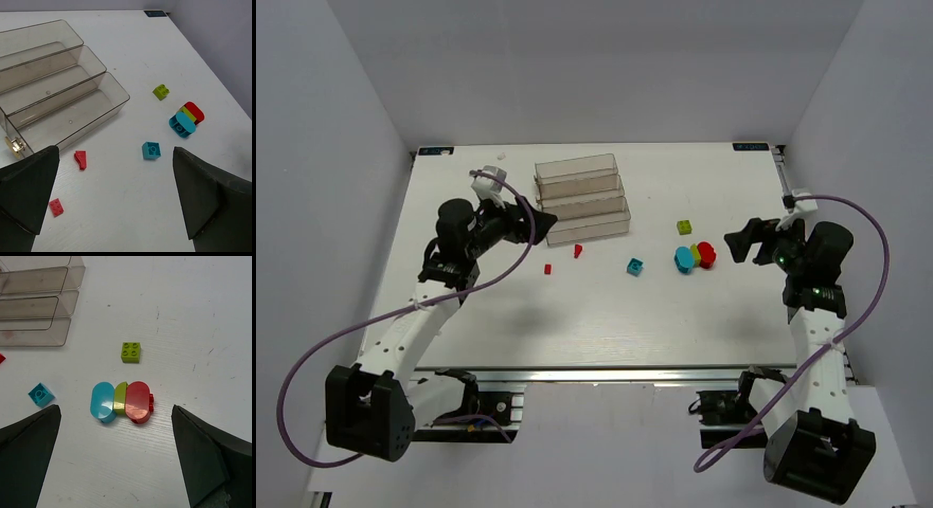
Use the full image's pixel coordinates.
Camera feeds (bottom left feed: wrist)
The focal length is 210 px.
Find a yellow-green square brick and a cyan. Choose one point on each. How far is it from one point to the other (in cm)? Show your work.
Yellow-green square brick: at (131, 352), depth ≈ 37.3 cm
Cyan: at (102, 402), depth ≈ 33.9 cm
Difference across the image ≈ 9.8 cm
Depth difference = 37.3 - 33.9 = 3.4 cm
Total distance = √(difference across the image² + depth difference²) = √(9.8² + 3.4²) = 10.4 cm
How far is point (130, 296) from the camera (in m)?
0.451
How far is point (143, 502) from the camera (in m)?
0.304
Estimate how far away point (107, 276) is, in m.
0.486
